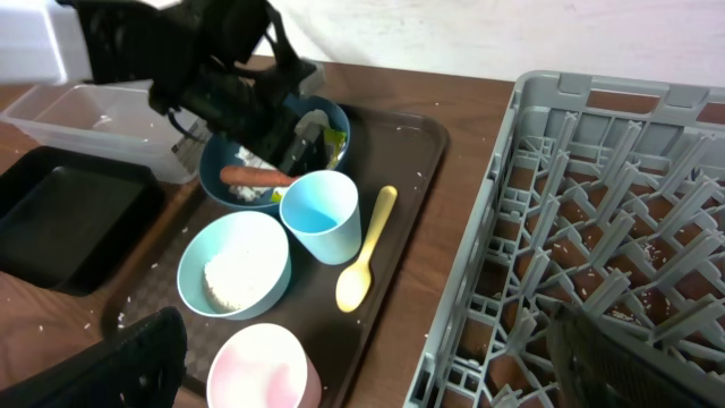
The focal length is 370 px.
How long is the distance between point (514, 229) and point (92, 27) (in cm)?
39.8

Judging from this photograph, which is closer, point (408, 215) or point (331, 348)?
point (331, 348)

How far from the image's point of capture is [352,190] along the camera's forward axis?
0.36 metres

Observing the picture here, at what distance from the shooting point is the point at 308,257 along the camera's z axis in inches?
16.38

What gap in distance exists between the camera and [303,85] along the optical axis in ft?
1.35

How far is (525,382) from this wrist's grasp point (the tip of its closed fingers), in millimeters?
271

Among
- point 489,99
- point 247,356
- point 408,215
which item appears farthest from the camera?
point 489,99

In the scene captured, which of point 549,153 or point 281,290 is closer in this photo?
point 281,290

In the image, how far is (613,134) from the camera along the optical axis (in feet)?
1.32

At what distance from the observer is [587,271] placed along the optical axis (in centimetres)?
34.6

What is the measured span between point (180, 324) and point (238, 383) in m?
0.23

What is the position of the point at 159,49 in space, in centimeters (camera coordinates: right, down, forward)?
(-15.3, -11.7, 27.9)

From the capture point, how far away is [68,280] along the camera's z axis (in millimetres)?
418

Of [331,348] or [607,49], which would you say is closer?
[331,348]

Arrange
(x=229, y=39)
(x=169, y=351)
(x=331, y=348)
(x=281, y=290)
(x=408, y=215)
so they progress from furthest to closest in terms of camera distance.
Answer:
1. (x=408, y=215)
2. (x=281, y=290)
3. (x=331, y=348)
4. (x=229, y=39)
5. (x=169, y=351)

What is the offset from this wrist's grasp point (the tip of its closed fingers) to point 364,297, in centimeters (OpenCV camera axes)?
(0.5, 6.1, 27.7)

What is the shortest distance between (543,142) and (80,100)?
74.8 cm

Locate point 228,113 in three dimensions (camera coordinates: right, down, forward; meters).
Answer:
(-0.124, -0.084, 0.349)

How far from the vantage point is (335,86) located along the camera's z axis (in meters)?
0.60

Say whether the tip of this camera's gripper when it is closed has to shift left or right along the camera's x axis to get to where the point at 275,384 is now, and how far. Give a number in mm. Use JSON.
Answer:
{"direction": "left", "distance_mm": 73}

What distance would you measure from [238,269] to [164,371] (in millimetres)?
338

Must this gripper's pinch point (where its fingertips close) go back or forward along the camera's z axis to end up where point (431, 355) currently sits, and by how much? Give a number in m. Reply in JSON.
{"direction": "forward", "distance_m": 0.149}

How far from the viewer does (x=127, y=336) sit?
75mm

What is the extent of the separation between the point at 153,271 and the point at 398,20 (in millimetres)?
474

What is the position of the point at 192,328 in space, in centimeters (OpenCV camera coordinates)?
(-17.8, 13.4, 39.1)

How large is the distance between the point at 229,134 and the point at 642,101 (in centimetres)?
42.3

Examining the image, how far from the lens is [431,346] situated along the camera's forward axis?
0.25 meters
